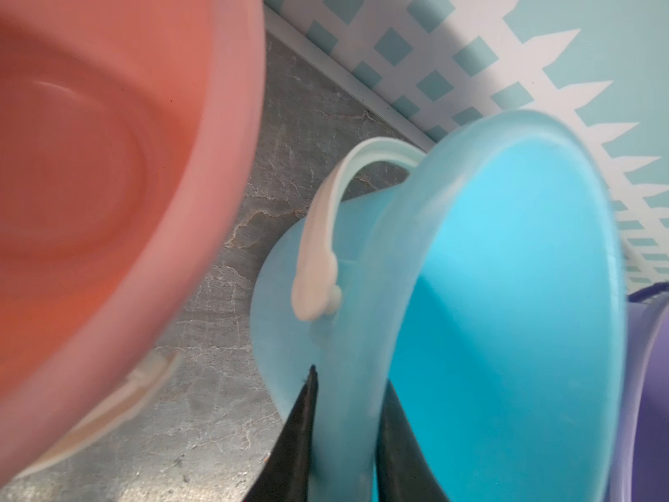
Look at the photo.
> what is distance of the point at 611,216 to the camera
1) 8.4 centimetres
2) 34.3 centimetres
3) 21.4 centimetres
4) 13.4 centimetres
4
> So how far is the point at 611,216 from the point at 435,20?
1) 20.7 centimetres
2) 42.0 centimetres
1
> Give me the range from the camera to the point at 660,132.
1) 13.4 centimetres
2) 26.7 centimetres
2
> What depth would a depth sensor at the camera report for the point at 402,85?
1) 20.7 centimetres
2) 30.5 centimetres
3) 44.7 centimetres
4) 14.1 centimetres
2
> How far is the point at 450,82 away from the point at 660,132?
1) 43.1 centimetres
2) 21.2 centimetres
2
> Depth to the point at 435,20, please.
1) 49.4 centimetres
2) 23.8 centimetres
2
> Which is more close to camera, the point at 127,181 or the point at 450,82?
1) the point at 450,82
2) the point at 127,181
2
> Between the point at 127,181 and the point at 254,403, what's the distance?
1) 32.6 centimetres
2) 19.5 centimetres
2
